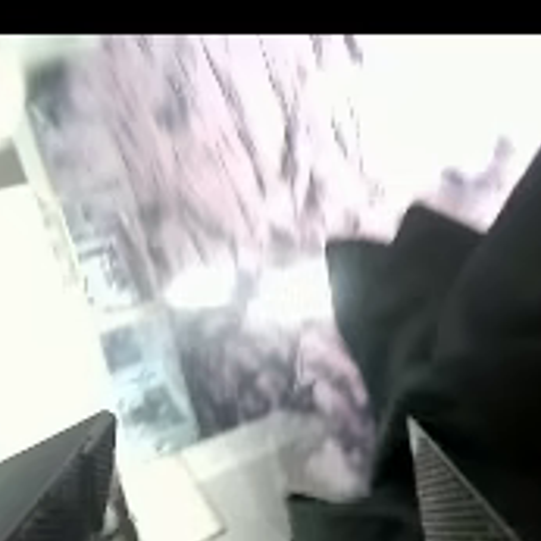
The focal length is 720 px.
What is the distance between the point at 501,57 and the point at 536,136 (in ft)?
0.081

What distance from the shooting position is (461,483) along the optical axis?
0.427ft

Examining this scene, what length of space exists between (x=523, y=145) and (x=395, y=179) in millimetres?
64

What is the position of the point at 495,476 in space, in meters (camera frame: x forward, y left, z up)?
(0.126, -0.040, -0.037)

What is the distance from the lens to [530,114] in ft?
0.694

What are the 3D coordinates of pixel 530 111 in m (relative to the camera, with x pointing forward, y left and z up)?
(0.211, -0.073, 0.045)

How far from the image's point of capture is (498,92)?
0.219m

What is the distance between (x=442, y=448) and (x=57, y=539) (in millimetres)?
76

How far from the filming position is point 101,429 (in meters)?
0.149

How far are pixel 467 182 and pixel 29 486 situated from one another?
0.174 metres

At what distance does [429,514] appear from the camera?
14.7 centimetres

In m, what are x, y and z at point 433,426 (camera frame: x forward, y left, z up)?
(0.152, -0.035, -0.033)

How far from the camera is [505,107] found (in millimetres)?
218

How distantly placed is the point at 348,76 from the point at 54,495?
0.206m

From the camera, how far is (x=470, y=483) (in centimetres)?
12.7

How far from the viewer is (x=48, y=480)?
0.400ft

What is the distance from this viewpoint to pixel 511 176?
223mm

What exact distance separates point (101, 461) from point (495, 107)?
153 mm
